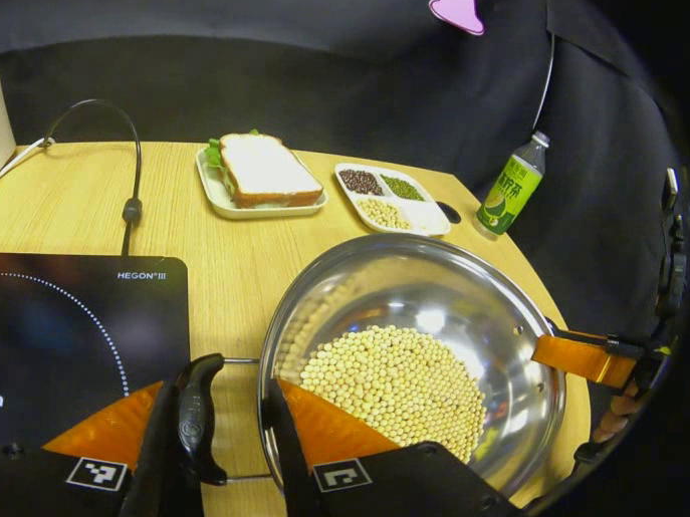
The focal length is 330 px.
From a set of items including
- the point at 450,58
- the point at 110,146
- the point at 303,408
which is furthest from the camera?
the point at 450,58

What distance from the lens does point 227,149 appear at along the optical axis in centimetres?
34.0

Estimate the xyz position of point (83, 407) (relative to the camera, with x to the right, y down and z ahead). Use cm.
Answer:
(-12.2, 9.1, 10.6)

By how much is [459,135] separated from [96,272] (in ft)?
2.456

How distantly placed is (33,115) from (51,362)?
48.0cm

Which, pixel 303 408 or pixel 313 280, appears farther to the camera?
pixel 313 280

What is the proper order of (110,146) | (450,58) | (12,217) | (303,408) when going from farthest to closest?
(450,58), (110,146), (12,217), (303,408)

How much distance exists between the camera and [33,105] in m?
0.260

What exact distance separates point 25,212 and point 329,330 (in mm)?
328

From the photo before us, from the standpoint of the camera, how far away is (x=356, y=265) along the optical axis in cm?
23.4

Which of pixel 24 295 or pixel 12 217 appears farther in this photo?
pixel 12 217

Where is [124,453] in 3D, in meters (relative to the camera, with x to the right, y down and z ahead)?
(-0.062, 0.074, 0.067)

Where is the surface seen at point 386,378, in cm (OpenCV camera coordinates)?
(3.8, 10.4, 23.5)

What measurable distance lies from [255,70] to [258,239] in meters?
0.341

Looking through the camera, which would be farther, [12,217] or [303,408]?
[12,217]

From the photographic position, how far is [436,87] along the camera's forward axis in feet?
1.847

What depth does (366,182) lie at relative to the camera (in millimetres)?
431

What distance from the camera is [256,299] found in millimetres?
250

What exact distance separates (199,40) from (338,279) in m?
0.436

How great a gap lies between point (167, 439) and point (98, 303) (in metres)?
0.114

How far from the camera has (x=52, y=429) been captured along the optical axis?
0.088 metres

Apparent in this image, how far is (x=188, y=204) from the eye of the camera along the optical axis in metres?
0.302

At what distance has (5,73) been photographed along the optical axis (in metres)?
0.186
